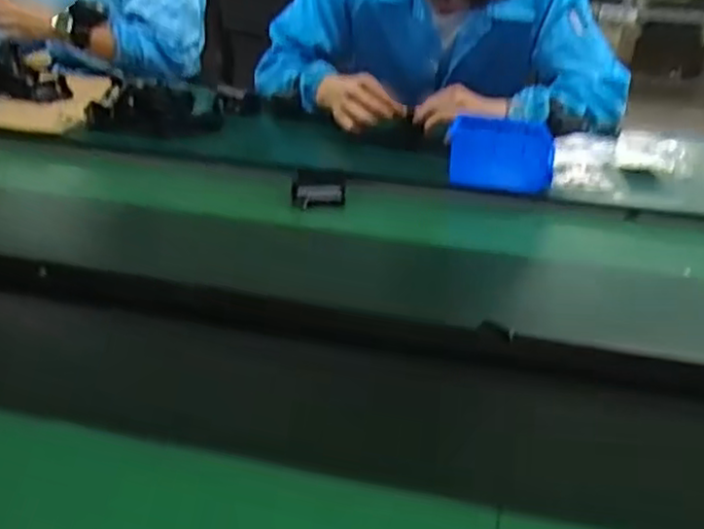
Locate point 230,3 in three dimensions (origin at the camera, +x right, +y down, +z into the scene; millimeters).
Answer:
(-421, -908, 2474)

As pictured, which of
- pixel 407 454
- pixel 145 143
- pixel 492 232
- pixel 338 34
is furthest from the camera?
pixel 338 34

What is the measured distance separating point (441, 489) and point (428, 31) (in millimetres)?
735

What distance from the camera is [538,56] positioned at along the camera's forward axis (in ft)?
3.776

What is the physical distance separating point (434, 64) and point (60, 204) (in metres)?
0.635

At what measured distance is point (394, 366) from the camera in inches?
31.09

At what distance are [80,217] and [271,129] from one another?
371 mm

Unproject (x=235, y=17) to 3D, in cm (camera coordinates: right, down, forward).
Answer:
(-40.9, -87.1, 250.3)

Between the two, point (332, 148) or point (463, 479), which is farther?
point (332, 148)

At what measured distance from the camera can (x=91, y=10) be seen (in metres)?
1.222

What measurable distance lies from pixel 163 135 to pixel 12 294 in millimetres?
384

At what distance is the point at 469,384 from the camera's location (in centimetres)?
81.0

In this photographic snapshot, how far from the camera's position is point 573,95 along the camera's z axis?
43.42 inches

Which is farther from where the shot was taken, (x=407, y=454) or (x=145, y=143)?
(x=145, y=143)

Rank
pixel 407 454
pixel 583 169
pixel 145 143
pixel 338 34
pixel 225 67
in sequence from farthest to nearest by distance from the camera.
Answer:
pixel 225 67 → pixel 338 34 → pixel 145 143 → pixel 583 169 → pixel 407 454

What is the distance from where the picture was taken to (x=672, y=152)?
99.4cm

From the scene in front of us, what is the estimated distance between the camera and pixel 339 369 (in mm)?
763

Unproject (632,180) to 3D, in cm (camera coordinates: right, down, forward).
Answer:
(40.0, -12.0, 101.4)

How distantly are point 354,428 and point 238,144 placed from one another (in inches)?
20.94

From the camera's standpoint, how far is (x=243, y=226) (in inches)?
32.28

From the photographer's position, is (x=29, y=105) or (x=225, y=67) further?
(x=225, y=67)

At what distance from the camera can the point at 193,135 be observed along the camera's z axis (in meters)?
1.076

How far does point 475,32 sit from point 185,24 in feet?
1.712
